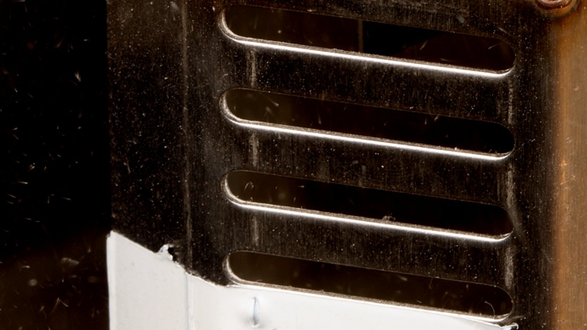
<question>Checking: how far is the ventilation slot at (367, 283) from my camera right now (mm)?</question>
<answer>501 mm.</answer>
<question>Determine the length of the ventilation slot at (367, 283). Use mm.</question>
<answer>53 mm.</answer>
